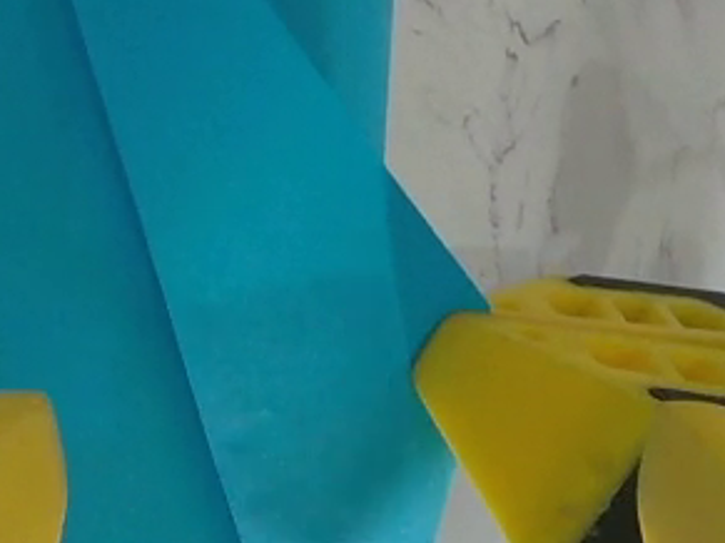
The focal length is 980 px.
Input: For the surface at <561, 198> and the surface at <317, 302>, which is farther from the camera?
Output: the surface at <561, 198>
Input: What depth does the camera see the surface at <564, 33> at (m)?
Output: about 0.25 meters
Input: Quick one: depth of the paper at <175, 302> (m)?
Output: about 0.15 meters
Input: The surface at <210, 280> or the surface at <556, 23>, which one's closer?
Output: the surface at <210, 280>
